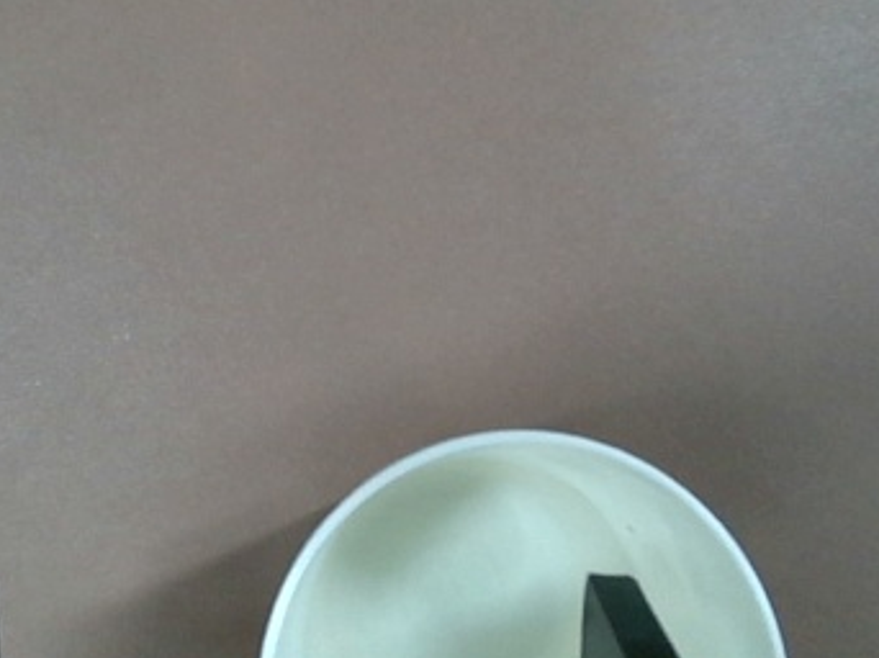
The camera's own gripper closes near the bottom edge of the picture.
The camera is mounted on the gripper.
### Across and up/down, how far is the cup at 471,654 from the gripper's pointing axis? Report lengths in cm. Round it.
Go 4 centimetres right and 3 centimetres down.

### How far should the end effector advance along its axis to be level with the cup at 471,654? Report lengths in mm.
51 millimetres more.

